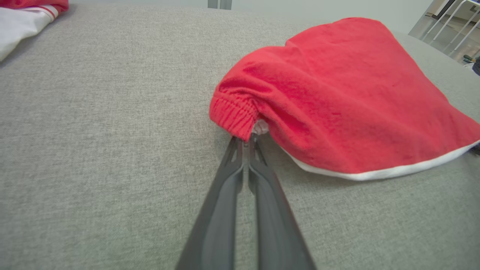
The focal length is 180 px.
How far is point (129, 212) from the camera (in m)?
0.101
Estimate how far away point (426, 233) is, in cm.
12.7
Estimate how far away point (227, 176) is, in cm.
7.5
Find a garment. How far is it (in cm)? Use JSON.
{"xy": [365, 124], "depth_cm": 13.1}
